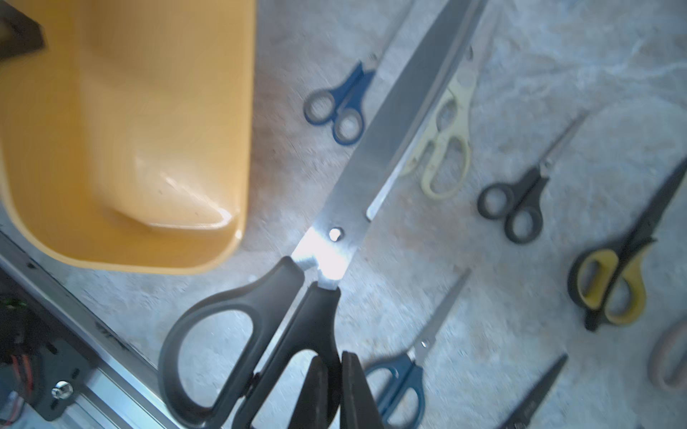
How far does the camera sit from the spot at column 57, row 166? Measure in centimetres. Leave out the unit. 20.4
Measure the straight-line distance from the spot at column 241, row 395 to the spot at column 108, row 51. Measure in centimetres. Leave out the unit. 29.9
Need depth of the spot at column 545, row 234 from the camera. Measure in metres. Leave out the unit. 0.232
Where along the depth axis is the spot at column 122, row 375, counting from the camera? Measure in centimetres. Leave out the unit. 24.6
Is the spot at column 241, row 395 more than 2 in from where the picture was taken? Yes
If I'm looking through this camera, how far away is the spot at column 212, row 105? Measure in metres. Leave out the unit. 0.230
